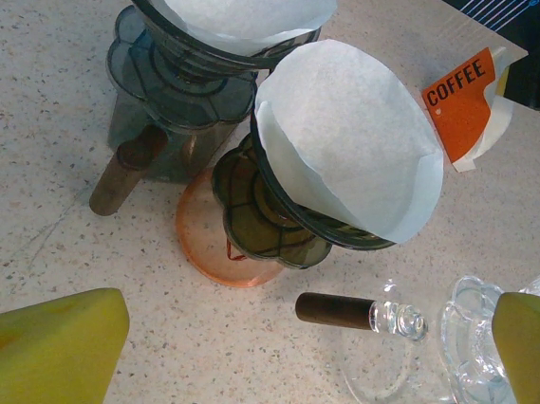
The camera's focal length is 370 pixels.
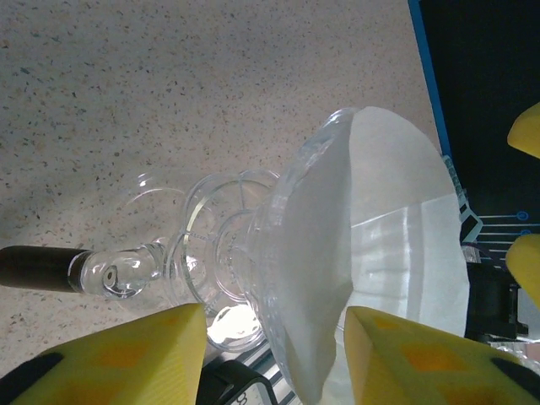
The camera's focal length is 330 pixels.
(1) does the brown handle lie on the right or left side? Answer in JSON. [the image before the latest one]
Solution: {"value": "left"}
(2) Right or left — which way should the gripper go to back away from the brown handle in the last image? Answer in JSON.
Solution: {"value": "right"}
